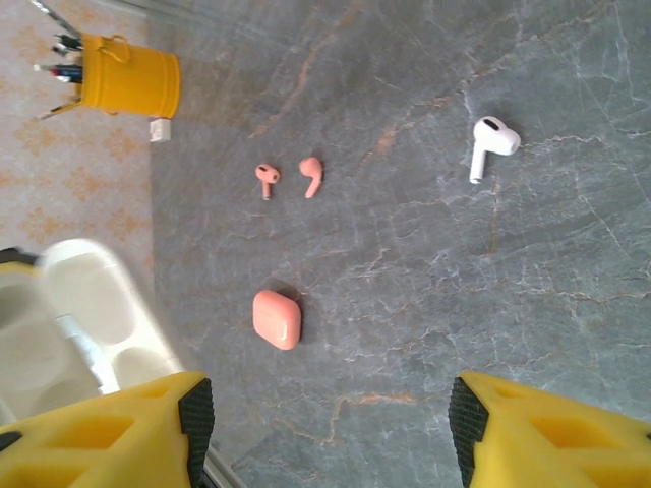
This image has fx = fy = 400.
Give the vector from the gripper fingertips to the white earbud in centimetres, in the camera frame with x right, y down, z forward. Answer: (7.8, -8.5, 9.6)
